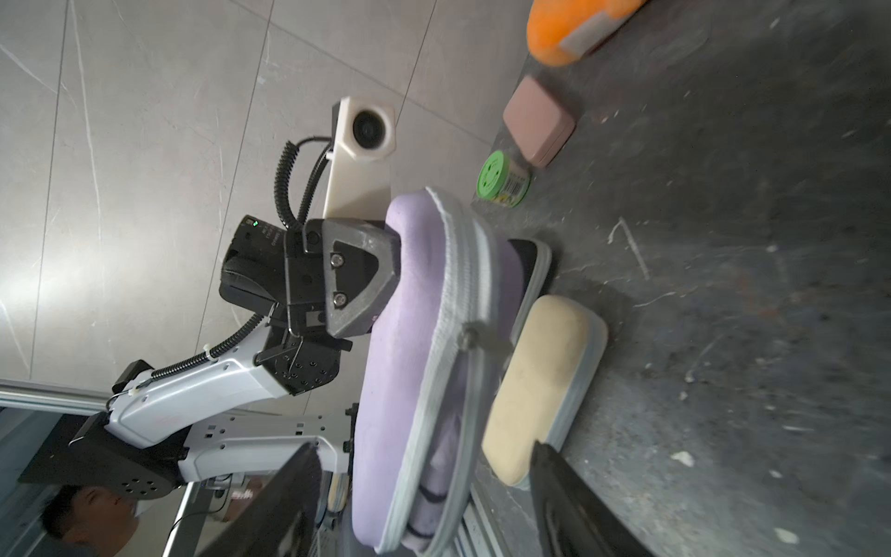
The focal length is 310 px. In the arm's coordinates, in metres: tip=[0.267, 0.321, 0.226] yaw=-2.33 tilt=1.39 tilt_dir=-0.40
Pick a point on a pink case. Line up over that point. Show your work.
Pink case: at (539, 122)
Going straight down, the gripper lands at: (782, 509)
Error right in the image: about -0.010 m
Error up in the image: about 0.407 m
Image right, in the arm's axes = (cos(yaw), sin(yaw)) = (cos(-2.33), sin(-2.33)) = (-0.688, -0.725)
Image up, in the arm's axes = (-sin(yaw), cos(yaw)) = (0.725, -0.688)
Move = error right * image right + error up * image up = -0.010 * (-0.688, -0.725) + 0.407 * (0.725, -0.688) = (0.302, -0.273) m
Goal = tip + move = (0.267, 0.321) + (0.302, -0.273) = (0.569, 0.048) m
Distance to move = sqrt(0.302^2 + (-0.273)^2) = 0.407 m
Lined up before moving (within 0.02 m)? 0.407 >= 0.02, so no
